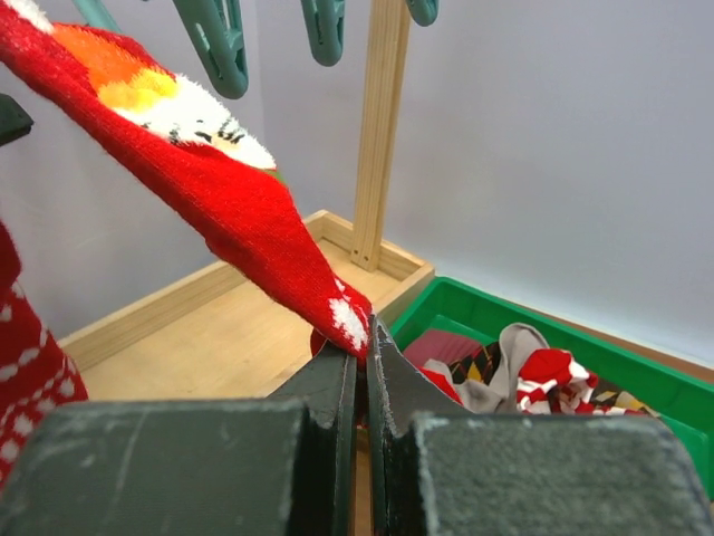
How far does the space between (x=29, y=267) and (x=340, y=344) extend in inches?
20.94

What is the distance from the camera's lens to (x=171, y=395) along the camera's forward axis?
19.61 inches

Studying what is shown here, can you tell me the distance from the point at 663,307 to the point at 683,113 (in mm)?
256

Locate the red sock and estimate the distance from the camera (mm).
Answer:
(213,190), 90 mm

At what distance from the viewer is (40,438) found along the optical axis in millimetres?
33

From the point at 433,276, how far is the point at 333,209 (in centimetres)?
24.0

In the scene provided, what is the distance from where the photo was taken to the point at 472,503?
2.9 centimetres

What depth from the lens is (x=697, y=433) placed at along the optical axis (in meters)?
0.489

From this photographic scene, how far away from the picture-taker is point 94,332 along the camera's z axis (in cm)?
51.2

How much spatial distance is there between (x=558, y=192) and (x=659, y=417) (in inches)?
11.68

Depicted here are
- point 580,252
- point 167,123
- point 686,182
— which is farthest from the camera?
point 580,252

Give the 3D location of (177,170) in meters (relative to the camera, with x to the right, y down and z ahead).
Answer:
(-0.037, -0.021, 0.086)

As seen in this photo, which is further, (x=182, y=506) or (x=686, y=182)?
(x=686, y=182)

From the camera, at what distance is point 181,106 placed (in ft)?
0.306

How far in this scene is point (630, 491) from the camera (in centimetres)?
3.0

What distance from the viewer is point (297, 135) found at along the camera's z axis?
735 millimetres

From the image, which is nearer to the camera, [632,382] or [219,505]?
[219,505]

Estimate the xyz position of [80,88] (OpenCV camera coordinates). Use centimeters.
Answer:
(-5.3, -3.4, 8.0)
